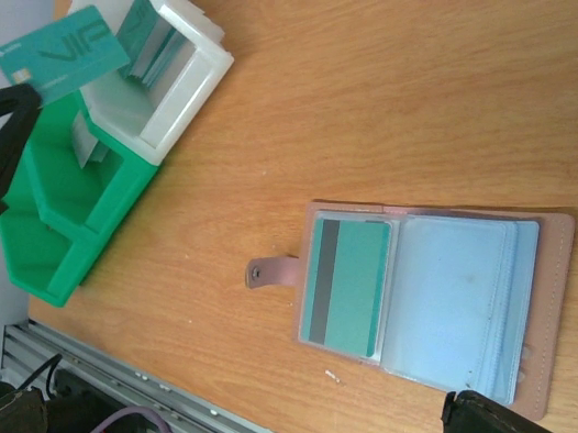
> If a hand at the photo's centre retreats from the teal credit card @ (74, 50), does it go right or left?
right
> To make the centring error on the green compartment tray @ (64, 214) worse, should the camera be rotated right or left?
right
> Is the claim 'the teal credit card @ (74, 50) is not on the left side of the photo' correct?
no
